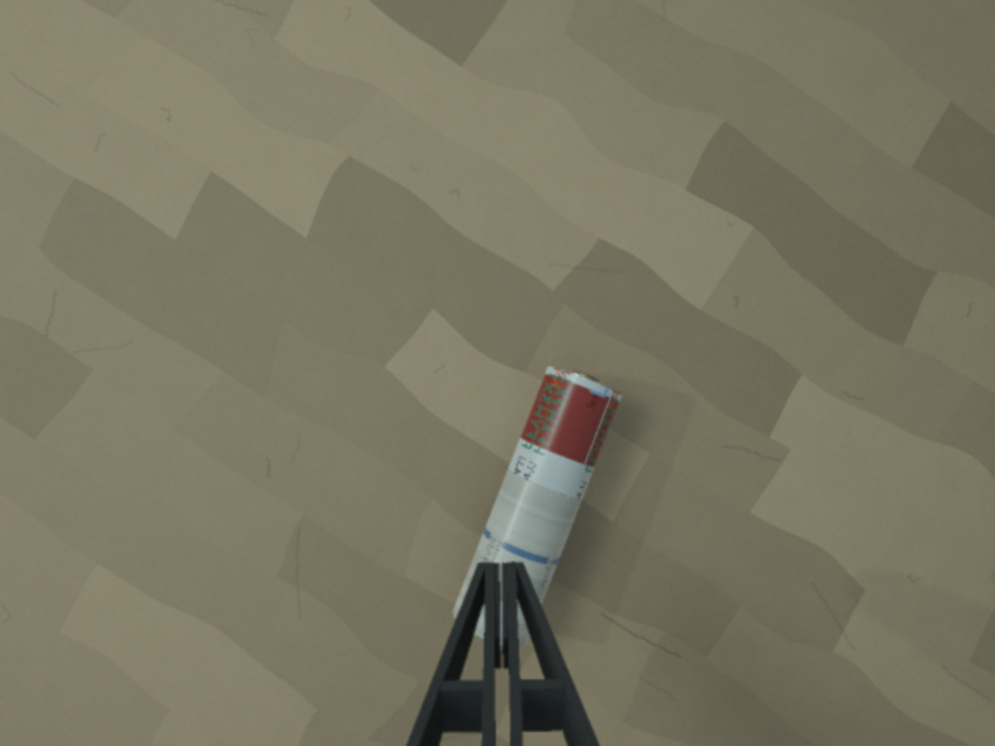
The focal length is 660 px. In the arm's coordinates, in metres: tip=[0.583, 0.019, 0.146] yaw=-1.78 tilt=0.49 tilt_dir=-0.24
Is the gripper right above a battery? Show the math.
Battery: at (546, 481)
Going straight down, the gripper lands at: (497, 521)
Offset right in the picture: about 0.012 m
Offset up in the picture: about 0.011 m
Picture right, in the arm's axes = (cos(yaw), sin(yaw)) = (cos(-1.78), sin(-1.78)) = (-0.208, -0.978)
Picture up, in the arm's axes = (-sin(yaw), cos(yaw)) = (0.978, -0.208)
Move = offset right * picture right + offset up * picture up = 0.012 * (-0.208, -0.978) + 0.011 * (0.978, -0.208) = (0.008, -0.014) m
New position = tip + move = (0.583, 0.019) + (0.008, -0.014) = (0.591, 0.005) m
Length of the move = sqrt(0.008^2 + (-0.014)^2) = 0.016 m
Lined up (within 0.02 m)? 0.016 < 0.02, so yes
